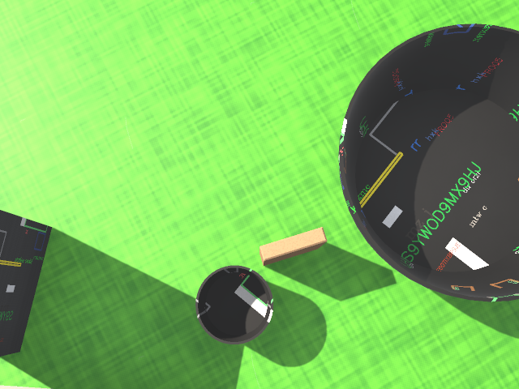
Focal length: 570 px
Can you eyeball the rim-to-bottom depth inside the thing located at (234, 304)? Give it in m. 0.03
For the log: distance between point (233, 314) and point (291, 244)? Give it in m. 0.06
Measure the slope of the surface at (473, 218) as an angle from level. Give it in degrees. 0
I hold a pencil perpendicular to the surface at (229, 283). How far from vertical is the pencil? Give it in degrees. 0
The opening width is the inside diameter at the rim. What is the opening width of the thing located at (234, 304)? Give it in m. 0.04
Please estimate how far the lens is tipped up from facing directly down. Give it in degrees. 10
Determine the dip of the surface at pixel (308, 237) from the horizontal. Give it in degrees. 1
